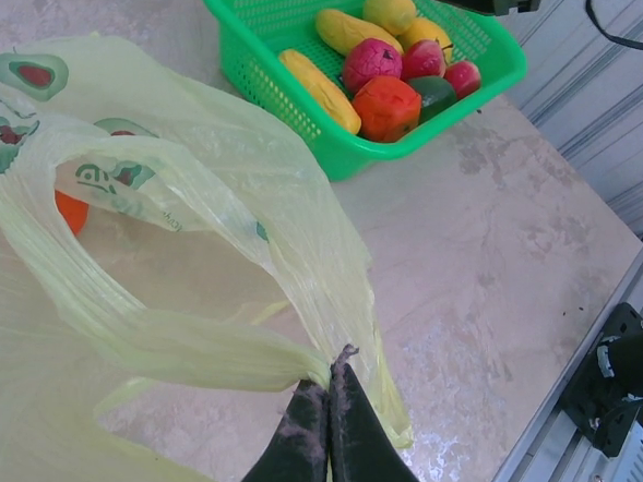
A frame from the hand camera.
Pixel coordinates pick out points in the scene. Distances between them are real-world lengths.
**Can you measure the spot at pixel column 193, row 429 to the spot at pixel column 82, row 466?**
68 millimeters

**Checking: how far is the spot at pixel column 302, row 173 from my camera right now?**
318 millimeters

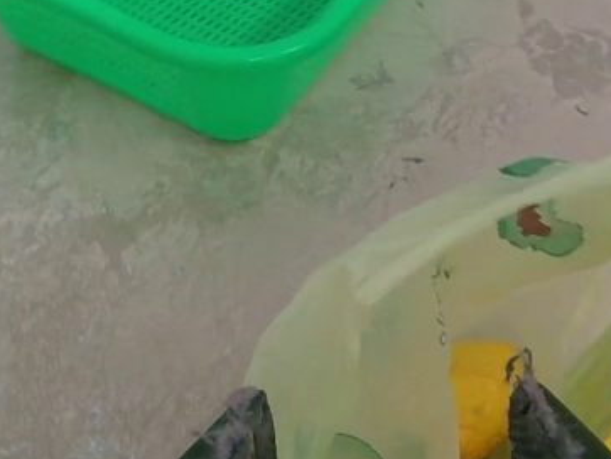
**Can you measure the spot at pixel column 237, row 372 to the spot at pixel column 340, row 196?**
119 millimeters

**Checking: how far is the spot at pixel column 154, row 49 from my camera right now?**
309 millimeters

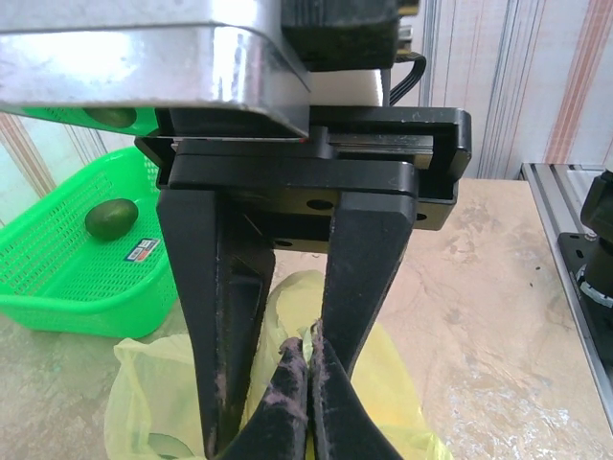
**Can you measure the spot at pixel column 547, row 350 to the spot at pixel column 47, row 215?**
653 millimeters

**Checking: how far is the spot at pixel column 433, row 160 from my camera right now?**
111 millimeters

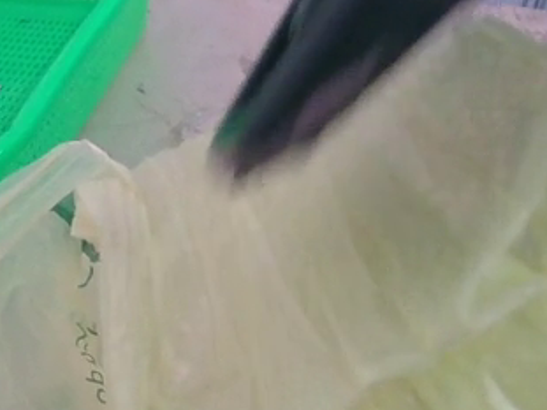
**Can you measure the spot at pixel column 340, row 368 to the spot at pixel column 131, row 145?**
410 millimeters

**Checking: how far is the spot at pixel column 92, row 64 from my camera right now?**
443 millimeters

